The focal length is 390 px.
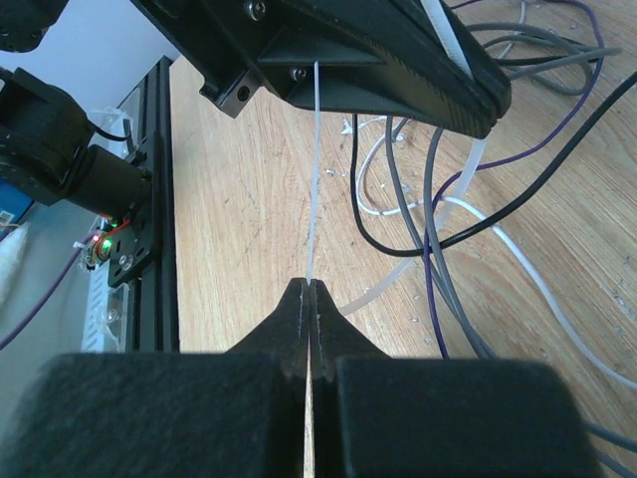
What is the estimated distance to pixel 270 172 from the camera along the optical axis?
305 mm

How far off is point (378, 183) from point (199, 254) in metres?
0.16

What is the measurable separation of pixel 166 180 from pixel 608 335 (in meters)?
0.39

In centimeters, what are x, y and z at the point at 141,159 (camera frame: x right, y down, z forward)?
(-20.5, -9.3, 44.4)

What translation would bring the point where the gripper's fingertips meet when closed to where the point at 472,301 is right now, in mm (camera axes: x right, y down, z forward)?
(73, 8, 23)

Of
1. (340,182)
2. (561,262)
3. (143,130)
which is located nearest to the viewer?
(561,262)

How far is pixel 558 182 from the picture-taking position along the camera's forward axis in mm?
171

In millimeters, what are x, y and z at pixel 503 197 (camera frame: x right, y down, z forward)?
(86, -21, 183)

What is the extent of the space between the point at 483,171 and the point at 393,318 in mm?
86

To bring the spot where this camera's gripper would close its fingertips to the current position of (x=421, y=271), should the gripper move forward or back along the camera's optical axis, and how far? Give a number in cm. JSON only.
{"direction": "forward", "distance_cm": 4.4}

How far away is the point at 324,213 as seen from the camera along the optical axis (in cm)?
24.9

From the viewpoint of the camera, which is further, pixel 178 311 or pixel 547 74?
pixel 178 311

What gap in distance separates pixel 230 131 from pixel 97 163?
12.6cm

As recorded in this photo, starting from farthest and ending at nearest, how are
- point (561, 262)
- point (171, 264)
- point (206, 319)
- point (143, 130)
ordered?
1. point (143, 130)
2. point (171, 264)
3. point (206, 319)
4. point (561, 262)

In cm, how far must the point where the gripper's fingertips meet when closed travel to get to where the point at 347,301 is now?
6.8

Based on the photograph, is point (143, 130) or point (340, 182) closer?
point (340, 182)

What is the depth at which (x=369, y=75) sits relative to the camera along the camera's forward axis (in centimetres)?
12.3

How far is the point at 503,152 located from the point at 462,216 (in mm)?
38

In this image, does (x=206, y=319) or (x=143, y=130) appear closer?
(x=206, y=319)

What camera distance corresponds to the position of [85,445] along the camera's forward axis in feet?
0.10

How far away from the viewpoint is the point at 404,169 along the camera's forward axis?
0.23 meters

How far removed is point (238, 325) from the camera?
10.09 inches

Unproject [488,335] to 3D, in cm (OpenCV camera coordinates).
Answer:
(7.0, 3.9, 16.2)

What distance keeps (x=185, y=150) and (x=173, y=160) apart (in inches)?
0.76

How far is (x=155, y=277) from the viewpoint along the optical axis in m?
0.34

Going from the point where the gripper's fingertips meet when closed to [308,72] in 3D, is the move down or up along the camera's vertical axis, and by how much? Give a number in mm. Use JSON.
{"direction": "up", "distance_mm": 81}

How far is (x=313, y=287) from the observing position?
13.2 centimetres
